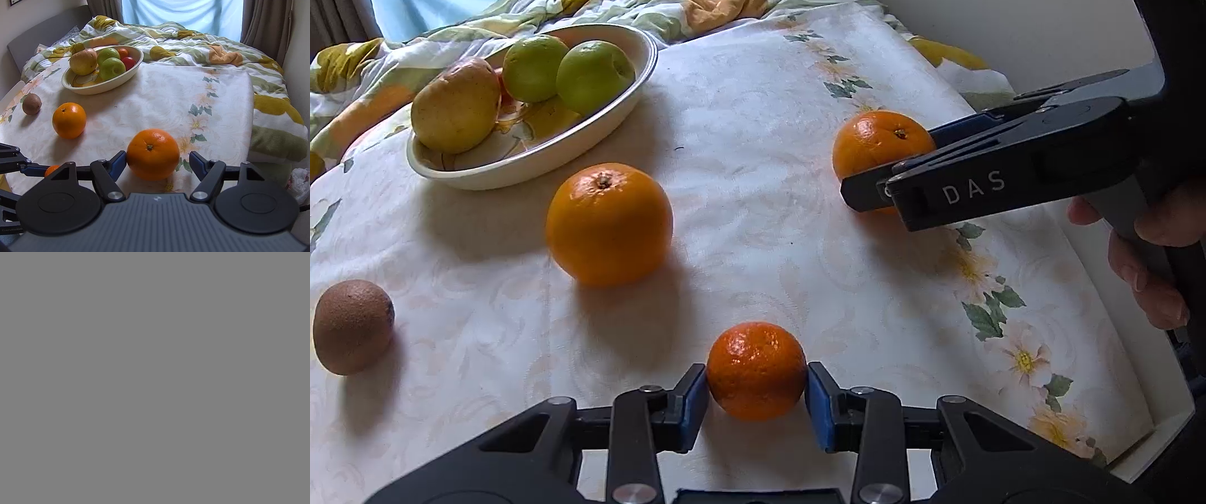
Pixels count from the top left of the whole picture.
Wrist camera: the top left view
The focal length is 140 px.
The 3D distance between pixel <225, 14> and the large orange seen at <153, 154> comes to 144.5 centimeters.
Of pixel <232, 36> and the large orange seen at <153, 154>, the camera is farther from pixel <232, 36>.
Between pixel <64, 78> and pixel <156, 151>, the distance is 27.8 centimeters.
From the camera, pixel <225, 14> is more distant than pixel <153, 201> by 85.4 centimeters.
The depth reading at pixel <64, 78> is 26.5 centimeters.
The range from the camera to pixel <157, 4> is 109.3 centimeters.
